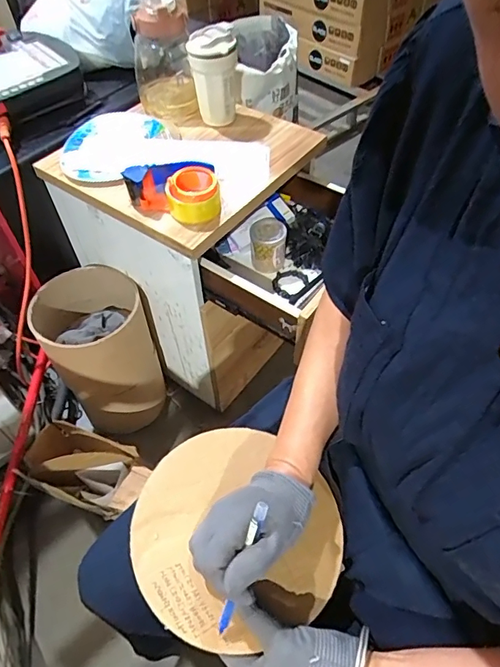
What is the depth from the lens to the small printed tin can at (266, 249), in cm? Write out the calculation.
Opposite edges: (268, 217), (268, 274)
Real size across the view ≈ 10.7 cm
Apparent size = 274 - 217 = 57 px
Focal length ≈ 460 px
Depth = focal length * real size / apparent size = 460 * 10.7 / 57 = 86.4 cm
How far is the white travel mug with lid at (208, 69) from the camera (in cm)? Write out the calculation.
Opposite edges: (210, 25), (215, 127)
Real size across the view ≈ 19.6 cm
Apparent size = sqrt((215 - 210)^2 + (127 - 25)^2) = 102 px
Depth = focal length * real size / apparent size = 460 * 19.6 / 102 = 88.4 cm
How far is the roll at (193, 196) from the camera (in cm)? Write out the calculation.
Opposite edges: (192, 166), (192, 226)
Real size across the view ≈ 9.8 cm
Apparent size = 226 - 166 = 60 px
Depth = focal length * real size / apparent size = 460 * 9.8 / 60 = 75.1 cm
